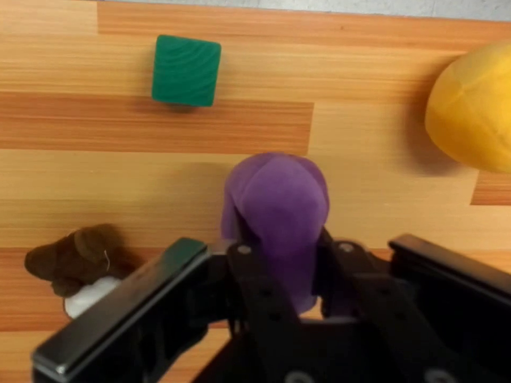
pixel of the yellow ball:
column 497, row 106
pixel of the brown-and-white toy:
column 82, row 261
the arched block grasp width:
Not in this picture
